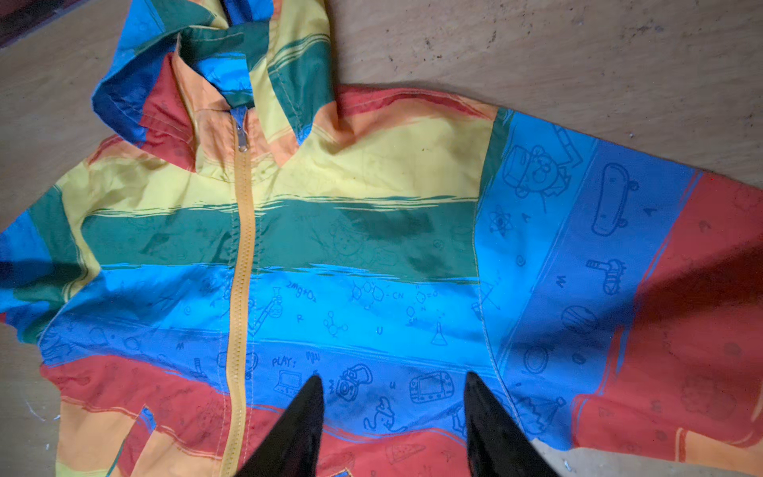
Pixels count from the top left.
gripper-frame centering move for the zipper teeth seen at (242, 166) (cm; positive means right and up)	(-12.9, 3.4)
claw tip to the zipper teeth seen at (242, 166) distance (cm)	22.3
